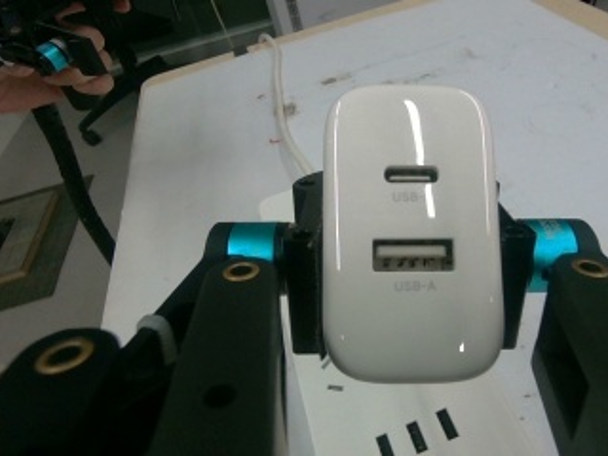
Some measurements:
Question: How long is it, the white charger in m?
Answer: 0.059

Question: What's the camera depth reading for the white charger in m?
Answer: 0.081

Question: width of the white charger in m?
Answer: 0.035

